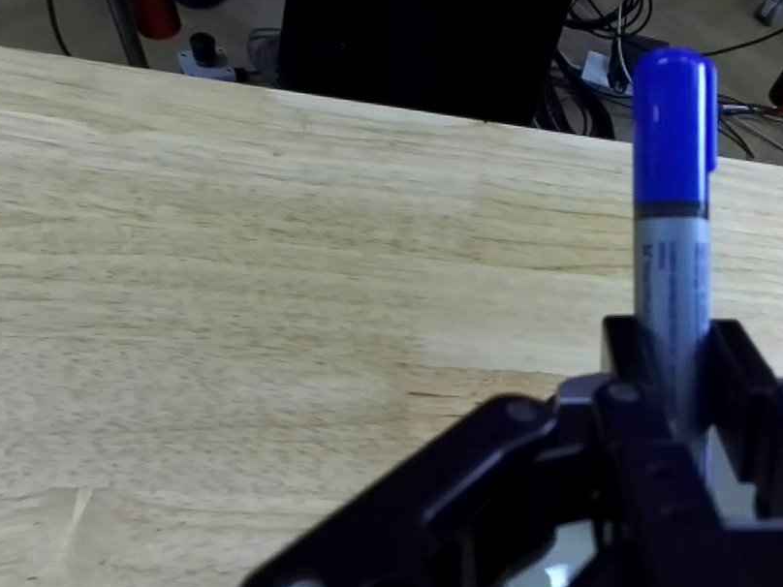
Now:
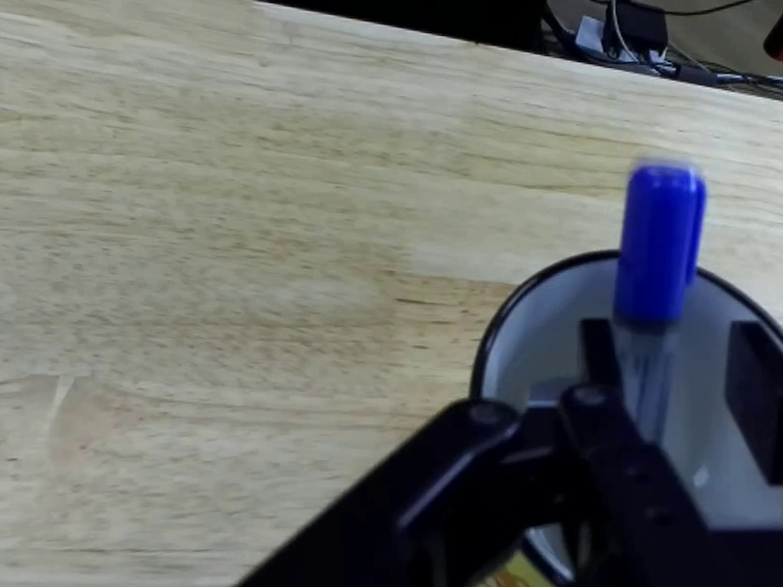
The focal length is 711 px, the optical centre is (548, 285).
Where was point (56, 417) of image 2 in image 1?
[75, 532]
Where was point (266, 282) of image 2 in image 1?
[280, 380]
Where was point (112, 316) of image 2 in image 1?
[130, 422]
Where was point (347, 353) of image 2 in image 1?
[361, 451]
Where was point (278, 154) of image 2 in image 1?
[292, 246]
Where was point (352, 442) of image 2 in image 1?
hidden
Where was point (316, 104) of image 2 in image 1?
[328, 192]
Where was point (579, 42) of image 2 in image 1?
[585, 77]
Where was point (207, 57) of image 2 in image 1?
[222, 149]
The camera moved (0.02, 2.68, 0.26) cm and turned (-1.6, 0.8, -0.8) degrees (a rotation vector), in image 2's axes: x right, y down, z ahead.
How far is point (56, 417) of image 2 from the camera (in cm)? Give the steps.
Same point in image 1: (75, 532)
Lens distortion: small
Corrected for the turn = (75, 532) rotated by (1.6, -0.8, 0.8) degrees = (62, 506)
Parallax in y = 506 - 417 = 89 px
Pixels from centre = 506 - 285 = 221 px
Depth = (focal length * move down - pixels from centre * move ahead) / parallax = (711 * 2.68 - 221 * 0.26) / 89 = (1905.48 - 57.46) / 89 = 1848.02 / 89 = 20.8 cm
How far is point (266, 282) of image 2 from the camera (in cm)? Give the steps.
Same point in image 1: (280, 380)
Lens distortion: small
Corrected for the turn = (280, 380) rotated by (1.6, -0.8, 0.8) degrees = (268, 356)
Parallax in y = 356 - 282 = 74 px
Pixels from centre = 356 - 285 = 71 px
Depth = (focal length * move down - pixels from centre * move ahead) / parallax = (711 * 2.68 - 71 * 0.26) / 74 = (1905.48 - 18.46) / 74 = 1887.02 / 74 = 25.5 cm
